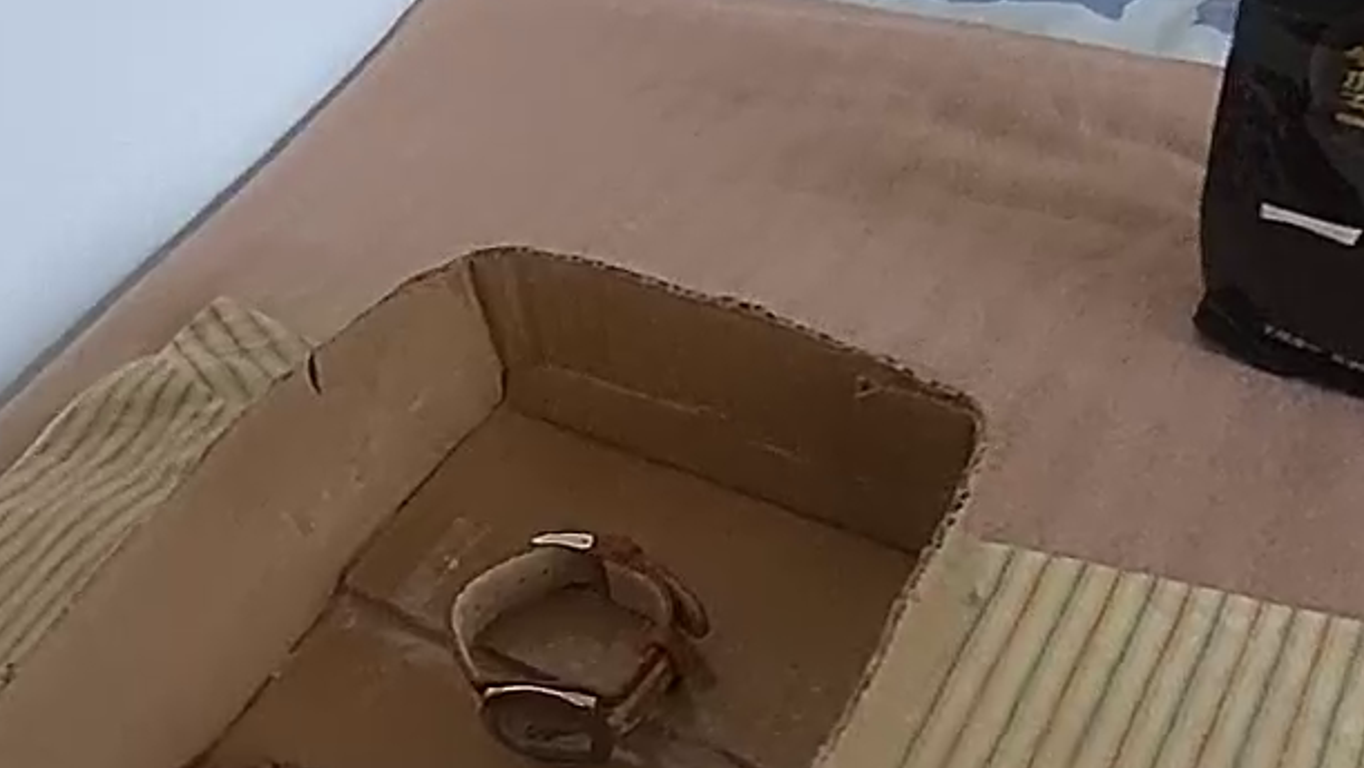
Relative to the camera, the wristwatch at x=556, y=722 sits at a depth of 31.3 centimeters.
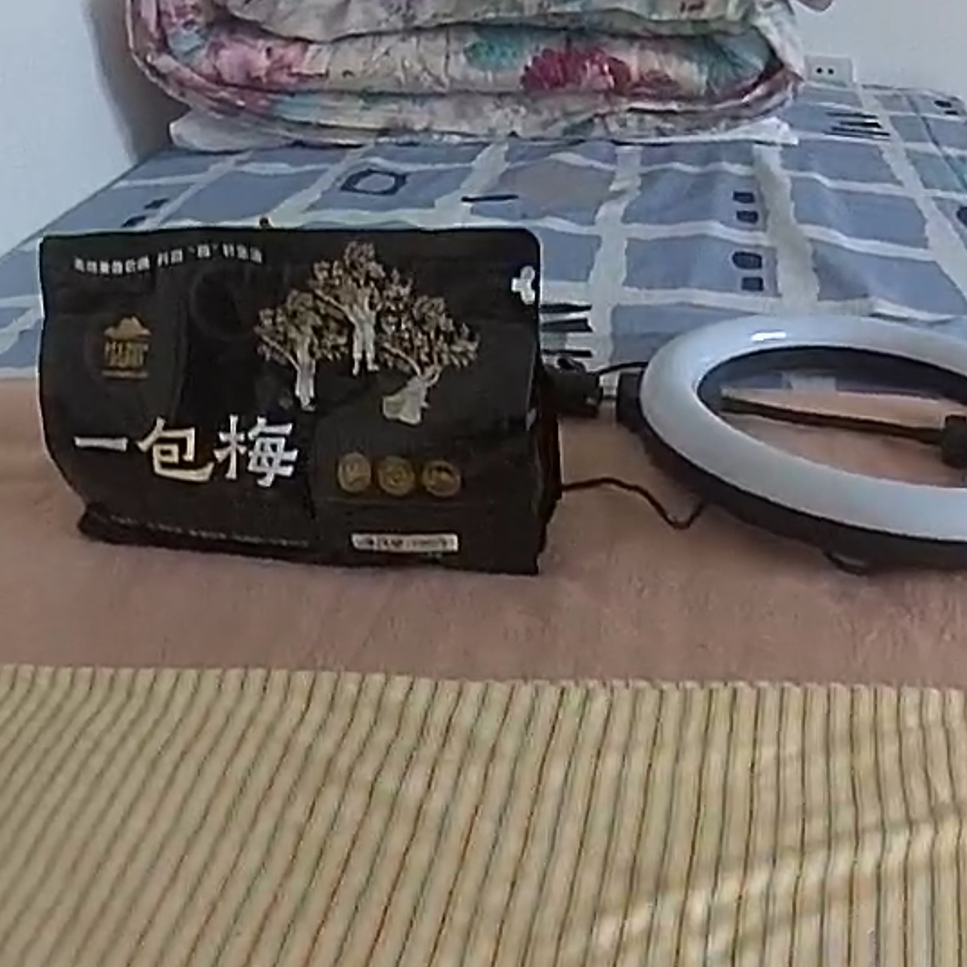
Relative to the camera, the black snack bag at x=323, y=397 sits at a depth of 46.5 centimeters.
